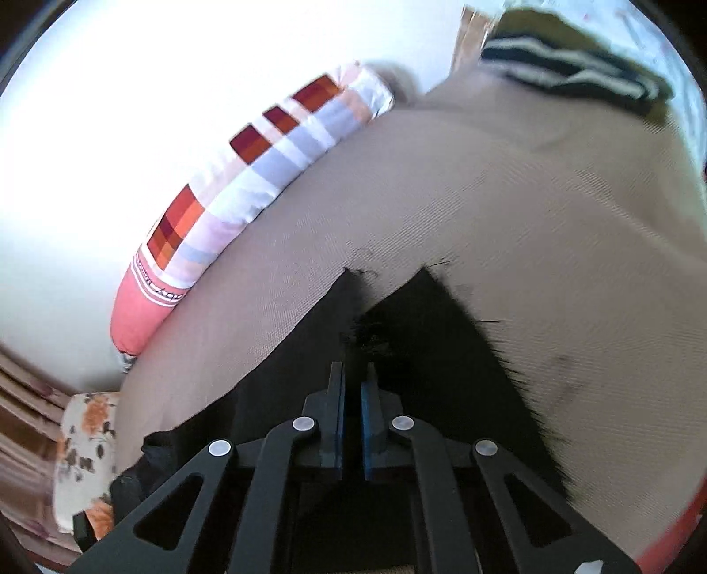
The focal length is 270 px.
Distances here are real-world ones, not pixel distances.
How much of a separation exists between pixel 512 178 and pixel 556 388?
178 millimetres

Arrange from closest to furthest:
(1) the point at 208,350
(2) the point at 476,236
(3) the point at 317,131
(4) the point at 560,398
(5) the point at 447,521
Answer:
1. (5) the point at 447,521
2. (4) the point at 560,398
3. (2) the point at 476,236
4. (1) the point at 208,350
5. (3) the point at 317,131

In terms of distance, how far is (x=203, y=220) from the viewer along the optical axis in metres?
0.438

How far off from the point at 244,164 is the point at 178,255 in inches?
8.95

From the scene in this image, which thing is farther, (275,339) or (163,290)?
(163,290)

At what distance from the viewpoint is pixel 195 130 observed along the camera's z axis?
1.319 ft

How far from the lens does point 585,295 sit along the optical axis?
12.3cm

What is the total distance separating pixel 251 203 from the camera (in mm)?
445

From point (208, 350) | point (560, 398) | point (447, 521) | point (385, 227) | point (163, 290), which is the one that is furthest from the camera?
point (163, 290)

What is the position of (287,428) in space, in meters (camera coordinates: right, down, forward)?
(-0.021, 0.040, 0.077)

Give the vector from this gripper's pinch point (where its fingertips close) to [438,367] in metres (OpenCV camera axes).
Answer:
(0.049, 0.003, 0.022)

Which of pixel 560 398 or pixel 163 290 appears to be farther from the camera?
pixel 163 290

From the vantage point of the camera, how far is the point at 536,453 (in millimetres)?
100

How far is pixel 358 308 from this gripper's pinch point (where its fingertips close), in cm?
8.4

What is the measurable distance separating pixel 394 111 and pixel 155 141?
49.1cm

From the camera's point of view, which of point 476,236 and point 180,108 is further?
point 180,108

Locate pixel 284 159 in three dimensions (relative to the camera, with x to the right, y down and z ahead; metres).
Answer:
(-0.123, -0.251, 0.423)

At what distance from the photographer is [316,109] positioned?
386 mm

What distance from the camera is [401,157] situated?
11.50 inches

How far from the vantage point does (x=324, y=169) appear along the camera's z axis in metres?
0.393

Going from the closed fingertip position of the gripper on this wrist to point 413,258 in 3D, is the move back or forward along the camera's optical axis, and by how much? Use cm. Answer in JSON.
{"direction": "forward", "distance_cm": 8.1}

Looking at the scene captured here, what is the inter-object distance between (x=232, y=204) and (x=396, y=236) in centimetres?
35.3

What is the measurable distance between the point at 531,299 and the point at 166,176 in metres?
0.657

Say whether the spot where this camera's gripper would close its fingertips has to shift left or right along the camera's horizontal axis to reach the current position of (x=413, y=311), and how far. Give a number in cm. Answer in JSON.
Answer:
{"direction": "right", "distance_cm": 4.0}

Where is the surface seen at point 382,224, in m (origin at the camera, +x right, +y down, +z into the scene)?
(0.027, -0.073, 0.251)

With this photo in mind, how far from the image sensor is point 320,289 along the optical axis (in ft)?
0.830

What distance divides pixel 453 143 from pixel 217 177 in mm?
389
